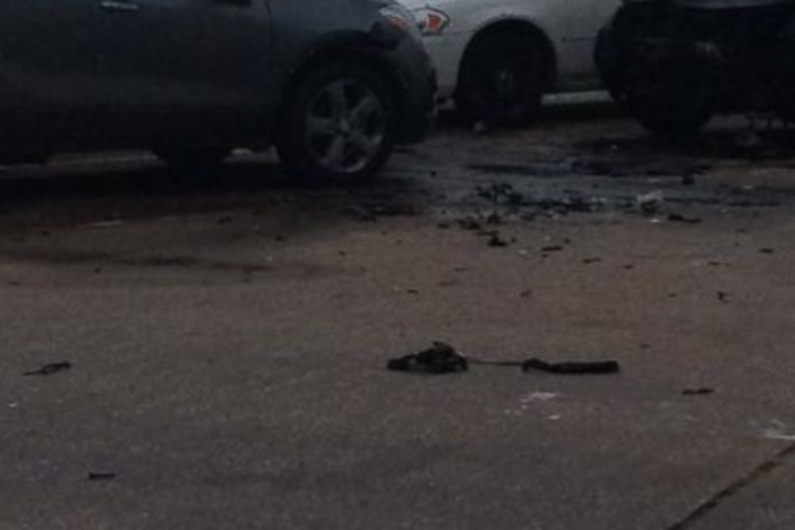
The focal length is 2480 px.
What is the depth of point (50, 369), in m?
8.953
